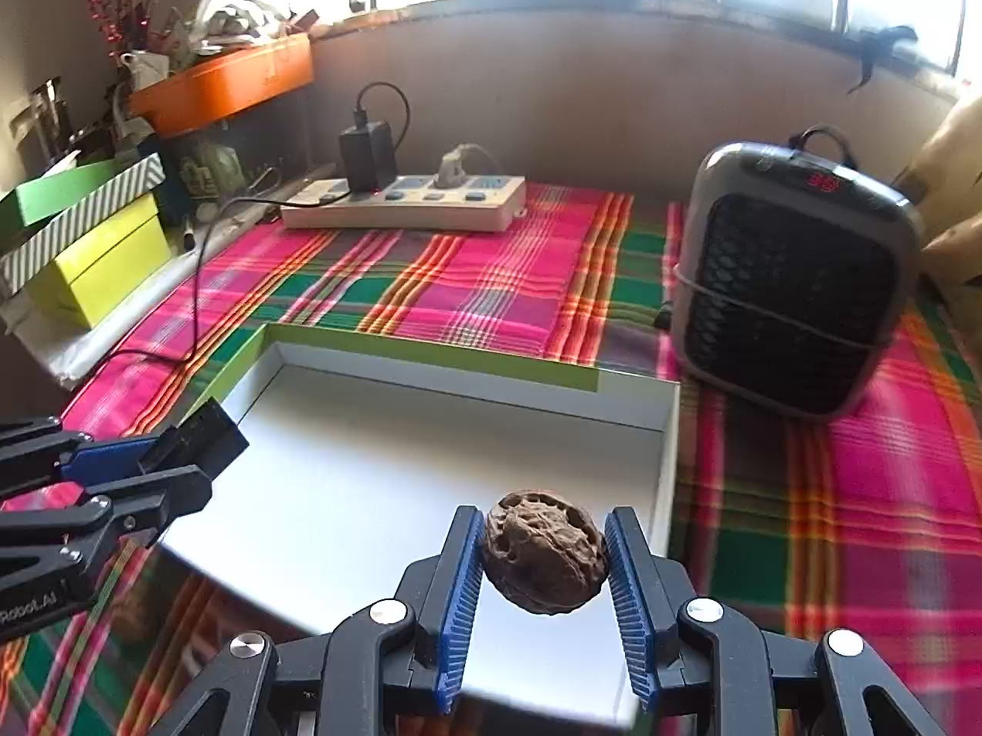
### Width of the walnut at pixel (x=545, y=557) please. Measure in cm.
3.0 cm

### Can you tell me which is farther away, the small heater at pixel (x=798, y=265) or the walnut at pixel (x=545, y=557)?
The small heater, it's more distant.

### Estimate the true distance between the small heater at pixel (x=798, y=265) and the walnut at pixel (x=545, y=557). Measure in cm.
About 16.9 cm.

